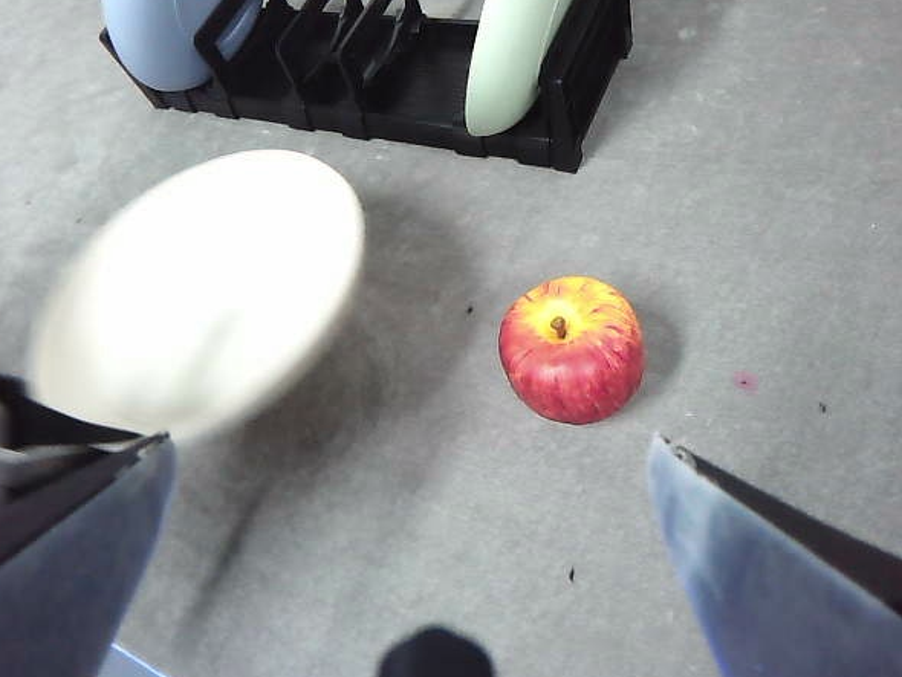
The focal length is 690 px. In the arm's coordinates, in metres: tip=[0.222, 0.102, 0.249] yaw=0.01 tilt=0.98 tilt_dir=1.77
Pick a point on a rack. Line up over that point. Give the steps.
Rack: pixel (363, 72)
Where the gripper would land: (557, 644)
Gap right in the picture: about -0.102 m
Gap up in the picture: about 0.381 m
Picture right, in the arm's axes = (cos(yaw), sin(yaw)) = (cos(0.01), sin(0.01)) = (1.000, 0.010)
Picture up, in the arm's axes = (-sin(yaw), cos(yaw)) = (-0.010, 1.000)
Move = gap right * picture right + gap up * picture up = -0.102 * (1.000, 0.010) + 0.381 * (-0.010, 1.000) = (-0.106, 0.380) m
Goal = tip + move = (0.222, 0.102) + (-0.106, 0.380) = (0.116, 0.482) m
Length of the move = sqrt((-0.106)^2 + 0.380^2) = 0.395 m
Lined up to begin with (within 0.02 m)? 0.395 >= 0.02, so no
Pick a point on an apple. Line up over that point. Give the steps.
Apple: pixel (571, 344)
Where the gripper would land: (557, 644)
Gap right in the picture: about 0.024 m
Gap up in the picture: about 0.119 m
Picture right, in the arm's axes = (cos(yaw), sin(yaw)) = (cos(0.01), sin(0.01)) = (1.000, 0.010)
Picture up, in the arm's axes = (-sin(yaw), cos(yaw)) = (-0.010, 1.000)
Move = gap right * picture right + gap up * picture up = 0.024 * (1.000, 0.010) + 0.119 * (-0.010, 1.000) = (0.023, 0.119) m
Goal = tip + move = (0.222, 0.102) + (0.023, 0.119) = (0.245, 0.221) m
Length of the move = sqrt(0.023^2 + 0.119^2) = 0.121 m
Lined up to begin with (within 0.02 m)? 0.121 >= 0.02, so no
